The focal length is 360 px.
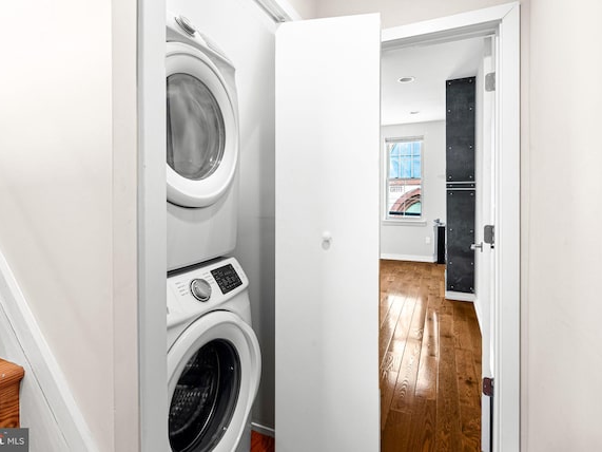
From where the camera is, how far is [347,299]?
1.53 m

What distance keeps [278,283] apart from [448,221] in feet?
10.6

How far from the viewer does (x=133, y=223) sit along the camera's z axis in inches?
27.9

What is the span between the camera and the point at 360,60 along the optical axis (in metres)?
1.47

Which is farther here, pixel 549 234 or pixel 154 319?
pixel 549 234

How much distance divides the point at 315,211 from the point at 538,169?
0.85 metres

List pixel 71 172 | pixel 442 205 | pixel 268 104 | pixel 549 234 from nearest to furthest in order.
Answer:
1. pixel 71 172
2. pixel 549 234
3. pixel 268 104
4. pixel 442 205

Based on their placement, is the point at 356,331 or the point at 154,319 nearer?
the point at 154,319

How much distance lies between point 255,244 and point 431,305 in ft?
9.58

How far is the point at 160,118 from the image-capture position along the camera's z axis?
30.3 inches

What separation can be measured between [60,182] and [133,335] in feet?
1.16

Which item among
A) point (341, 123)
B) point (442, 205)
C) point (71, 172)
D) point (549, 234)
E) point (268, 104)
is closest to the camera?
point (71, 172)

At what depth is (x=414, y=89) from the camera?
4.63m

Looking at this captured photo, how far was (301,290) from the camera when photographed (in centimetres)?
159

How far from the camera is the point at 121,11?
2.20 ft

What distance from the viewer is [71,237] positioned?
2.39 feet

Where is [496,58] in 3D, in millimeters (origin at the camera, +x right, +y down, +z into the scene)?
(869, -745, 1628)

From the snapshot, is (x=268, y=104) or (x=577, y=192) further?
(x=268, y=104)

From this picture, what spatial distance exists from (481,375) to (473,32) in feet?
6.85

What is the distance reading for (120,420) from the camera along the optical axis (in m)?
0.70

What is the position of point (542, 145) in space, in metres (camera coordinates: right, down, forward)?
(0.84, -0.28, 1.27)

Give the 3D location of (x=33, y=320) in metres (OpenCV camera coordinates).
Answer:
(-0.60, 0.21, 0.79)

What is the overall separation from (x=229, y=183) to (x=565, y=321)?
3.68ft
